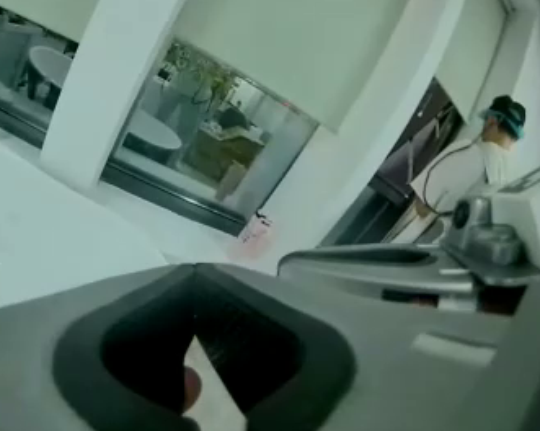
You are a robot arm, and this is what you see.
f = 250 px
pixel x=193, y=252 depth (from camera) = 1.015 m
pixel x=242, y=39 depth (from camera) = 0.700 m
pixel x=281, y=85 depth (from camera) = 0.840 m
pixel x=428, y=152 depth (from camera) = 1.150 m
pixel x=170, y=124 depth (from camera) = 1.107 m
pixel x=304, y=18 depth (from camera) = 0.729 m
